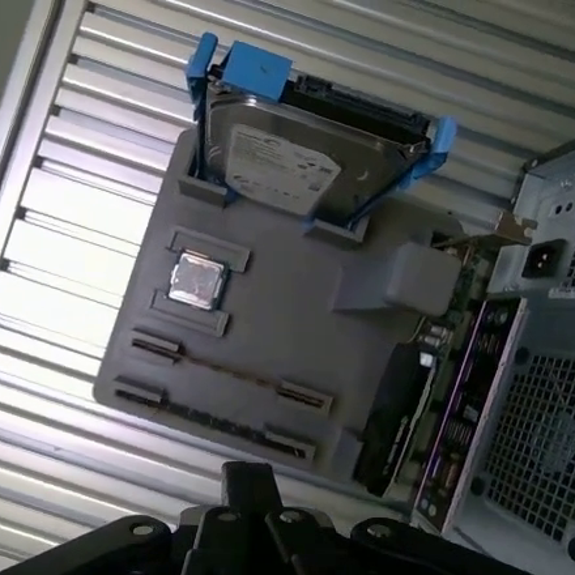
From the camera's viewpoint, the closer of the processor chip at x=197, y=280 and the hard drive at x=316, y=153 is the hard drive.
